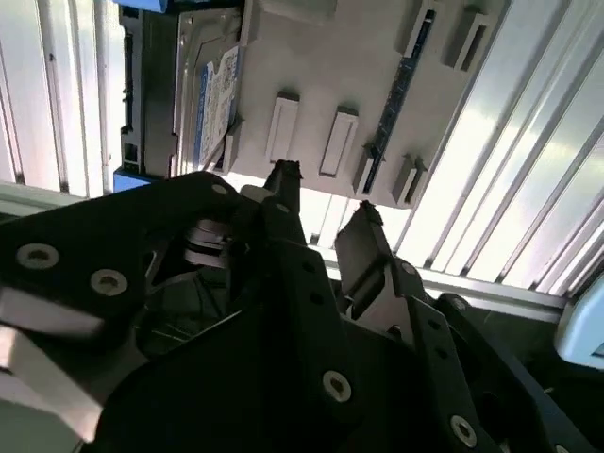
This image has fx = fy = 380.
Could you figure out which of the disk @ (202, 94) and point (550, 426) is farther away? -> disk @ (202, 94)
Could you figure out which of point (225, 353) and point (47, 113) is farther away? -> point (47, 113)
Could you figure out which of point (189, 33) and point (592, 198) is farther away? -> point (592, 198)
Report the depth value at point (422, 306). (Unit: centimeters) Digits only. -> 9.9
